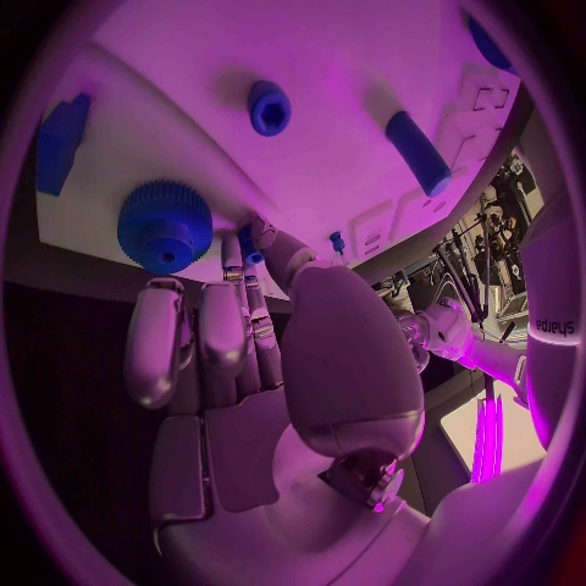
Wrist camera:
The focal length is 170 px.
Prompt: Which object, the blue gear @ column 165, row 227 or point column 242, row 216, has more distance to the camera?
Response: point column 242, row 216

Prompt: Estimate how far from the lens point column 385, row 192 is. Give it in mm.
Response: ~133 mm

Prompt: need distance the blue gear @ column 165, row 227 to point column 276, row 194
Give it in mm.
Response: ~63 mm

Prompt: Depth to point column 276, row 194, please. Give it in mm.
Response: ~88 mm

